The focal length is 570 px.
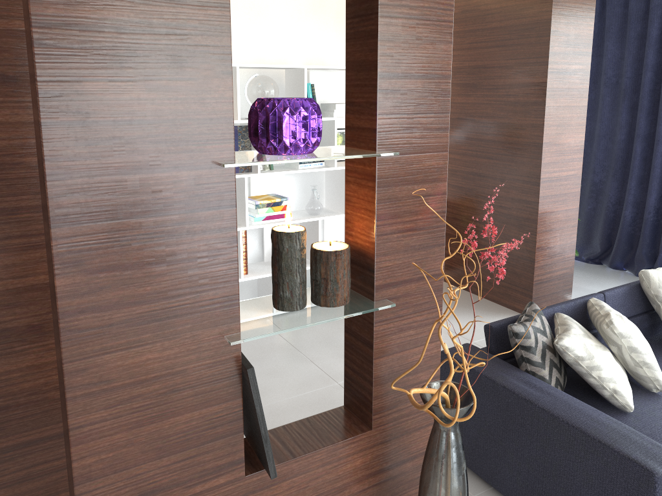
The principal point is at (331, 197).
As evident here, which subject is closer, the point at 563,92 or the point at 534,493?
the point at 534,493

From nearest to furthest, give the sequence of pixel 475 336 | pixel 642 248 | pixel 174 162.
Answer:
pixel 174 162
pixel 475 336
pixel 642 248

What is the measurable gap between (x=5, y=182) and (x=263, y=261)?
2551 mm

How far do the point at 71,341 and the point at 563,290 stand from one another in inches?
164

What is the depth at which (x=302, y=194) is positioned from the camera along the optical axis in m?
4.39

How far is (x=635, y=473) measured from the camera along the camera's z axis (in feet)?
5.93

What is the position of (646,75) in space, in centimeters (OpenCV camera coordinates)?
(270, -105, 490)

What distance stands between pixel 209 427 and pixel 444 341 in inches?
121

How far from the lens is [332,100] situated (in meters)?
4.36

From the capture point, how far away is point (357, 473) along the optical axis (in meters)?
1.15

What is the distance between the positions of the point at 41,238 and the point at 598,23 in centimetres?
512

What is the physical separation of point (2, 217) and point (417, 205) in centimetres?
144

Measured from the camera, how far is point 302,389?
3210 mm

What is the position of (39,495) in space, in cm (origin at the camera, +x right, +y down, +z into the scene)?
(-105, 108, 206)

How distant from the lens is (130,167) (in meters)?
0.83

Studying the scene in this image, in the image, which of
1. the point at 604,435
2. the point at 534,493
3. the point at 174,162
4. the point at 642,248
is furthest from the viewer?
the point at 642,248

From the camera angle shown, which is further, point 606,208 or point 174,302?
point 606,208

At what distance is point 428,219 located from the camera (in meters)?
1.14

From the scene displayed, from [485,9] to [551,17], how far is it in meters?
0.62

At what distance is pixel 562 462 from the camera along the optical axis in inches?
80.7

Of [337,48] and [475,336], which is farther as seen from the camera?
[337,48]

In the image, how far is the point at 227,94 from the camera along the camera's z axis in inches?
34.9

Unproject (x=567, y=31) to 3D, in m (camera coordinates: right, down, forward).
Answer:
(1.62, -1.13, 3.92)
